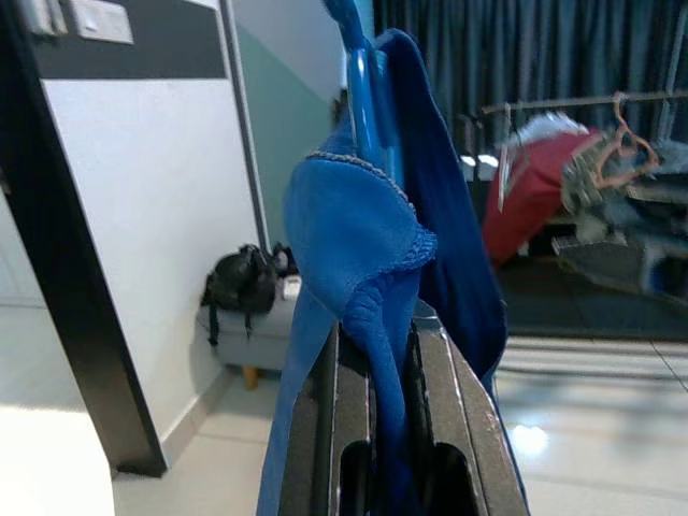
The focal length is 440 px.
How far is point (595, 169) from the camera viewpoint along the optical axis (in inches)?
38.05

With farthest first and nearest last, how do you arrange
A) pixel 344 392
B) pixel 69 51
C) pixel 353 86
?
pixel 69 51 → pixel 353 86 → pixel 344 392

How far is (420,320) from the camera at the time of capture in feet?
0.269

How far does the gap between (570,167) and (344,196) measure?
3.582 ft

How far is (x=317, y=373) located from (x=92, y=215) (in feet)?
3.262

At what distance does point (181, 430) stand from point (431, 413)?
1262 mm

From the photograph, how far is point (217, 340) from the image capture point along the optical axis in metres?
1.241

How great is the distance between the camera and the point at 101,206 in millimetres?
931

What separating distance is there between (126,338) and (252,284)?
1.066ft

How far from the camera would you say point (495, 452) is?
0.063m

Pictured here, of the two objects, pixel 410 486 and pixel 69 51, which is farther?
pixel 69 51

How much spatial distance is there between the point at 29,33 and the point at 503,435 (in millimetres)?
1041

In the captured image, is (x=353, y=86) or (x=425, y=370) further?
(x=353, y=86)

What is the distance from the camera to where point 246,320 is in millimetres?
1171

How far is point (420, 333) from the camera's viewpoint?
3.12 inches

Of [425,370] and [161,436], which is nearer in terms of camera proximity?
[425,370]

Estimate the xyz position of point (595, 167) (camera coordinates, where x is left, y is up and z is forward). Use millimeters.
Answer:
(-554, 200, 966)

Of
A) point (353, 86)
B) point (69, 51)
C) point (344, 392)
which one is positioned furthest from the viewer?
point (69, 51)

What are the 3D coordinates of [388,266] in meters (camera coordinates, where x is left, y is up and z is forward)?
(-0.008, -0.002, 0.080)

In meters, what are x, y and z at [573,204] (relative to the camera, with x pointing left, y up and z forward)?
(-0.565, 0.130, 1.080)

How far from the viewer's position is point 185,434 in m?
1.171

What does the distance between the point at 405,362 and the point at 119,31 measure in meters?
1.166

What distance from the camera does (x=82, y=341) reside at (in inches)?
38.48
